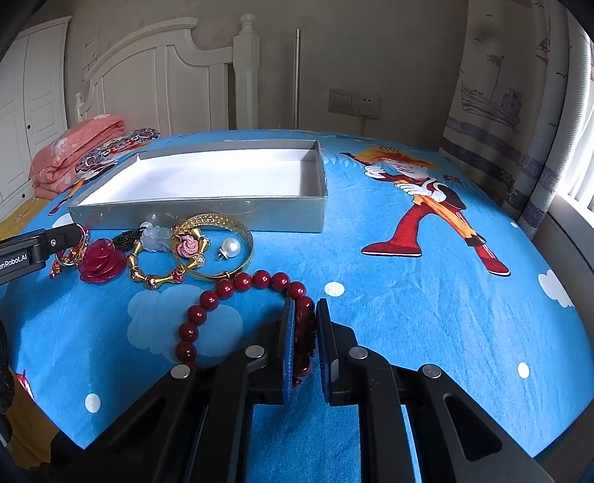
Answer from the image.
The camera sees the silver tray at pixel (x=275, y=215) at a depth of 181mm.
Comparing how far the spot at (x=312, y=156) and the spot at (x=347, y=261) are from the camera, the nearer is the spot at (x=347, y=261).
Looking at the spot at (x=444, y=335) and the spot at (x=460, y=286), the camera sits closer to the spot at (x=444, y=335).
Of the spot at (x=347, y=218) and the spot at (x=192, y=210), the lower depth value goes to the spot at (x=192, y=210).
